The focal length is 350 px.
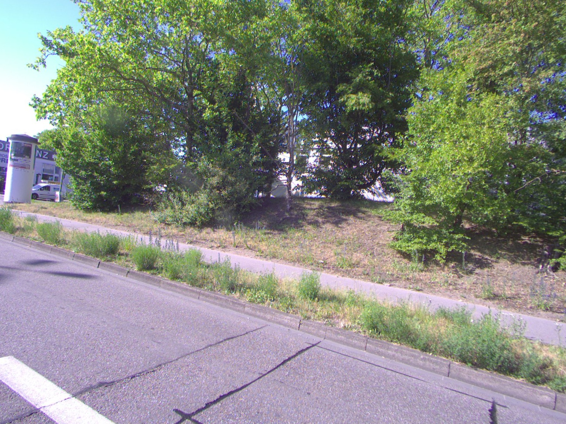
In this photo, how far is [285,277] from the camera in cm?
819

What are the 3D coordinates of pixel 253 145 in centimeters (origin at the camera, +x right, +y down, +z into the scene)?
(-155, -336, 1837)

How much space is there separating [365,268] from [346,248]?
1622 millimetres

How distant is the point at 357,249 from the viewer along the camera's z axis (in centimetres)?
1105

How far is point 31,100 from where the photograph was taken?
23.1m

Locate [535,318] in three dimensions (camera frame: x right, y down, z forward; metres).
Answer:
(4.99, 2.03, 7.12)

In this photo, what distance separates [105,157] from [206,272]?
36.9ft

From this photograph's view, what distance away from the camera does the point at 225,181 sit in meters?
14.1

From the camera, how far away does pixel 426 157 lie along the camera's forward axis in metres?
10.5

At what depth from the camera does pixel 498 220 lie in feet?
32.8

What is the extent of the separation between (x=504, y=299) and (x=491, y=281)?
1.82 ft

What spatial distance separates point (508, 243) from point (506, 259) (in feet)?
3.19

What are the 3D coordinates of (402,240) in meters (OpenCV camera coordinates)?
(3.56, 0.83, 10.60)

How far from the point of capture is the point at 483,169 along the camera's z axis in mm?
8268

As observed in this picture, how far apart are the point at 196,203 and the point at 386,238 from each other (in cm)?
702

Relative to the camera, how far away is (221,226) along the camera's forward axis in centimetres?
1373

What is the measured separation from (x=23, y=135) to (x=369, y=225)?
68.7 feet

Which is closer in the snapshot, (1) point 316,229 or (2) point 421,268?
(2) point 421,268

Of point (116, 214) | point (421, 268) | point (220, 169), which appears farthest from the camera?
point (116, 214)

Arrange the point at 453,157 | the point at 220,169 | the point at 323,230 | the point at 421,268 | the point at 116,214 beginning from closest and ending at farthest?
the point at 453,157 < the point at 421,268 < the point at 323,230 < the point at 220,169 < the point at 116,214

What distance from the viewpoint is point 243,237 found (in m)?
12.4

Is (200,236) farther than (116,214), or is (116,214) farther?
(116,214)

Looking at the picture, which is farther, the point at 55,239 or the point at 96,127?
the point at 96,127
